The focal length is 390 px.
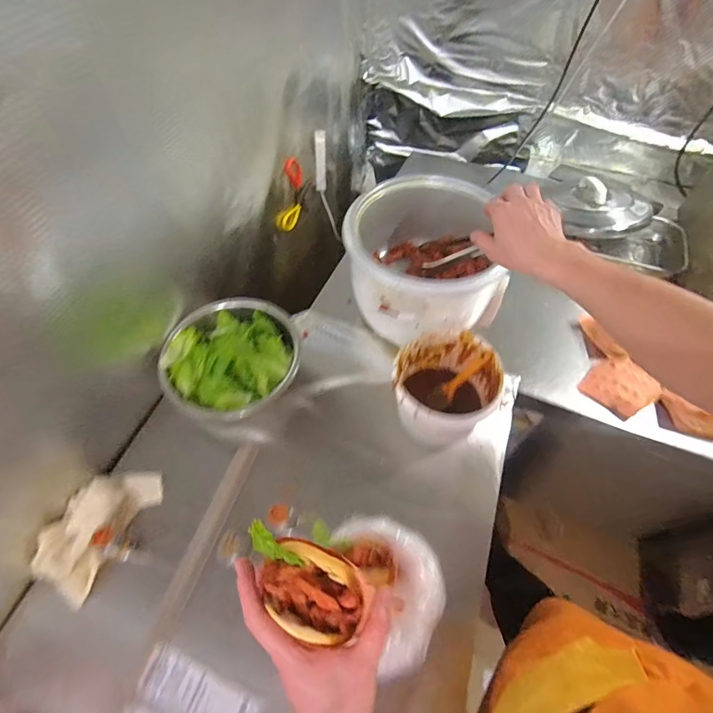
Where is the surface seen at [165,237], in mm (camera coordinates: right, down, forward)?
(-372, -232, 759)

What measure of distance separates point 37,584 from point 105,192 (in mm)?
649

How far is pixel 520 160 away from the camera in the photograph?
1306 mm

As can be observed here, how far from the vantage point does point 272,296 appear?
1.083 m

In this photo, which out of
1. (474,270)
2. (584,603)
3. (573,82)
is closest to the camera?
(474,270)

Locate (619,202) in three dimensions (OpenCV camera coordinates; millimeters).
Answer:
(707, -416, 1049)

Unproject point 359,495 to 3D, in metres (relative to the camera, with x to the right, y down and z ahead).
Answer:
(0.008, 0.322, 0.901)

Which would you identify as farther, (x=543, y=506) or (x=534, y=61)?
(x=543, y=506)

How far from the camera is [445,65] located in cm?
120.7

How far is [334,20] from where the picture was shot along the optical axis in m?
1.013

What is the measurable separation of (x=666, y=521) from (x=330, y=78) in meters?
1.676

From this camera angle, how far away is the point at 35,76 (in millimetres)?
504

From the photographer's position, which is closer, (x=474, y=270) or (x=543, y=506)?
(x=474, y=270)

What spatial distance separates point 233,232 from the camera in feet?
2.952

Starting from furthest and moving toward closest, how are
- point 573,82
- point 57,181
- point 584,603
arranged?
1. point 584,603
2. point 573,82
3. point 57,181

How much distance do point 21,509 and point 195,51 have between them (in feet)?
2.658

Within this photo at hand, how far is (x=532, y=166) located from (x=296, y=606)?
1450mm

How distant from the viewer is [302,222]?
117.2 cm

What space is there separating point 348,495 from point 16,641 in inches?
22.97

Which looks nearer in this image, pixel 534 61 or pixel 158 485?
pixel 158 485

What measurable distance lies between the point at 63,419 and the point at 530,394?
0.886 m

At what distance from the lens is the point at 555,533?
1365 millimetres

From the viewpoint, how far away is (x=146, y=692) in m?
0.562
